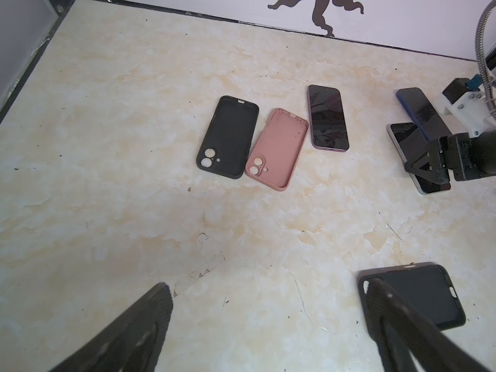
Nudging the phone at (x=327, y=115) so it sits further from the image's vertical centre line means moving it which way, right or left? right
Which direction in the camera image, left or right, would you advise sending the gripper so it ends up farther from the phone at (x=327, y=115)? left
